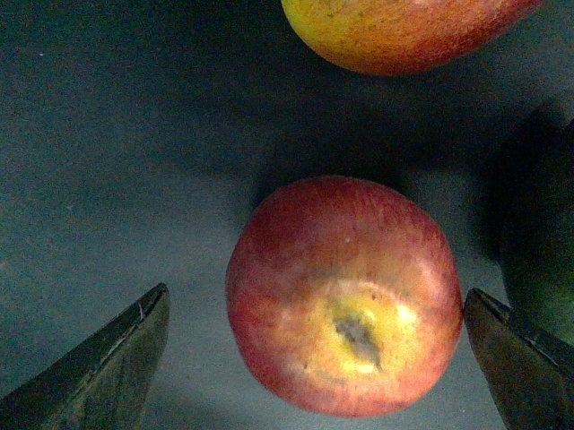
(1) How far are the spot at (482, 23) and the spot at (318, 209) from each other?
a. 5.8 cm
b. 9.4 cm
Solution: a
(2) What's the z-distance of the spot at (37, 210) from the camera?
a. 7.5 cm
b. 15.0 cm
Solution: b
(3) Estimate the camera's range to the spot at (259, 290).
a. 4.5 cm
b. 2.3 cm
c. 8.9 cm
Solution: c
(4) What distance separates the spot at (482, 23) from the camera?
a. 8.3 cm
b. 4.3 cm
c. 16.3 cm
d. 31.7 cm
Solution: a
